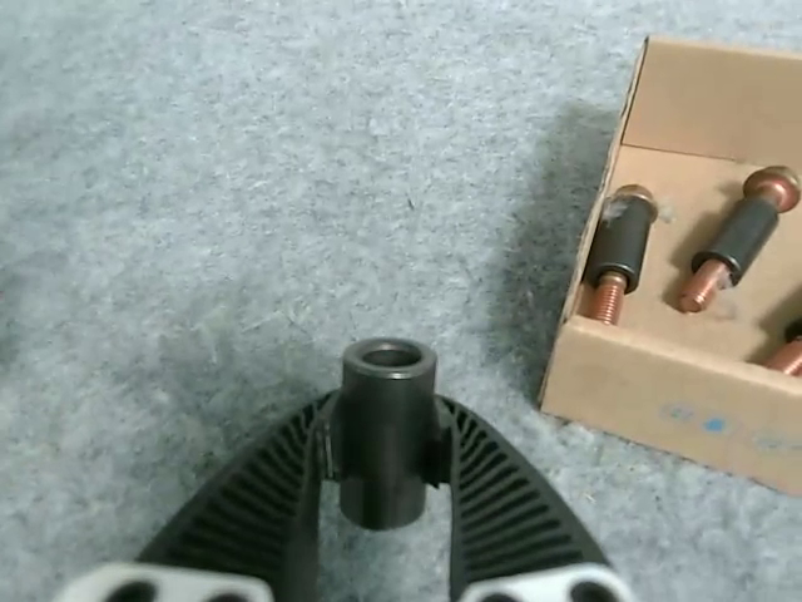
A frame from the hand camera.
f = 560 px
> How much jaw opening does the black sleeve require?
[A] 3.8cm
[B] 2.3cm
B
